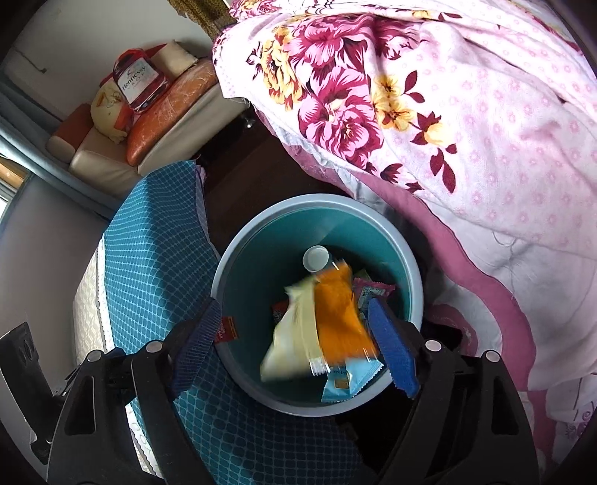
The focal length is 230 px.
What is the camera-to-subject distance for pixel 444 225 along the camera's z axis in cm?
16.9

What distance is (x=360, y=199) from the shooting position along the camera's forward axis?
32.1 centimetres

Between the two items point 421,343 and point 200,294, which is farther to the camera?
point 200,294

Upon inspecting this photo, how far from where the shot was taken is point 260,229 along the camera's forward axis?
0.284 metres

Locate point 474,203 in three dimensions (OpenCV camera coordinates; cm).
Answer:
(9.2, -1.9, 9.0)

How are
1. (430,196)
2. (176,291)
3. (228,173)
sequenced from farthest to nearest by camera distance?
1. (228,173)
2. (176,291)
3. (430,196)

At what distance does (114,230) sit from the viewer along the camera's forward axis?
386 millimetres

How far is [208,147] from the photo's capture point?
115.4 cm

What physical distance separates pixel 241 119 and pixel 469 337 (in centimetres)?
131.7

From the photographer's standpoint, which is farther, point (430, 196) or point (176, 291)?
point (176, 291)

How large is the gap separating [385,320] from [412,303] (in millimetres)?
106

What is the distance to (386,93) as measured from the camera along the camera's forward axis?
128 millimetres

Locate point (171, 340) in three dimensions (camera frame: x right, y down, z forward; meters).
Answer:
(-0.048, 0.039, 0.074)

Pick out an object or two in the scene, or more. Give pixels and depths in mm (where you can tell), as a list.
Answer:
- white bottle (315, 259): 344 mm
- light blue packet (349, 382): 183 mm
- pink floral cover (448, 112)
- teal patterned cloth (157, 254): 272 mm

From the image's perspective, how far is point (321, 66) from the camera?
177 millimetres

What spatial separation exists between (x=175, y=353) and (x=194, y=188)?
18.17 inches

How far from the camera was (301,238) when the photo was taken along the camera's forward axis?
12.80 inches

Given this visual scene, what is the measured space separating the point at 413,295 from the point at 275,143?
1.037 m
